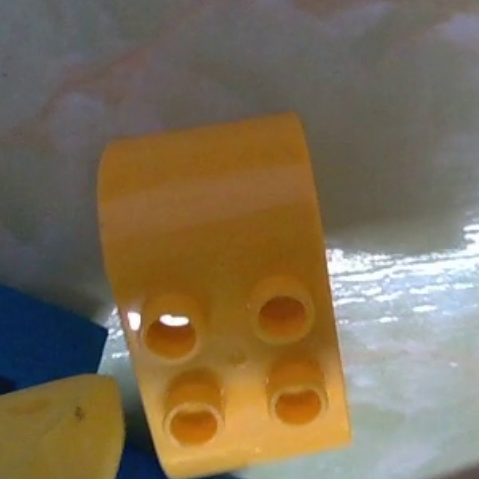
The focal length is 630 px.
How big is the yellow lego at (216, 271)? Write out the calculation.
Actual span ≈ 5.5 cm
Endpoints: (193, 129), (249, 463)
Span in the image = sqrt((249 - 193)^2 + (463 - 129)^2) = 339 px
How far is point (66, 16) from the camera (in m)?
0.096
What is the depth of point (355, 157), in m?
0.109
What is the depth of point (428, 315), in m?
0.121
